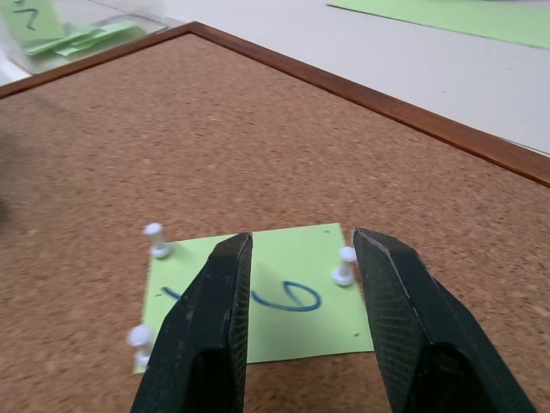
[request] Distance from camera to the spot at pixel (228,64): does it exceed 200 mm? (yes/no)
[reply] yes
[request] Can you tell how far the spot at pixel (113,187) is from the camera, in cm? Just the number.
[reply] 16.5
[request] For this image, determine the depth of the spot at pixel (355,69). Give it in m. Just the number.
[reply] 0.254
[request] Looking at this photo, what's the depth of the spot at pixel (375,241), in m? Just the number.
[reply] 0.090
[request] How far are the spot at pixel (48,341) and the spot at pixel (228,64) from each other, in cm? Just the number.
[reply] 21.4
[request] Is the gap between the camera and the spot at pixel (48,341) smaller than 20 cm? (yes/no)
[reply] yes
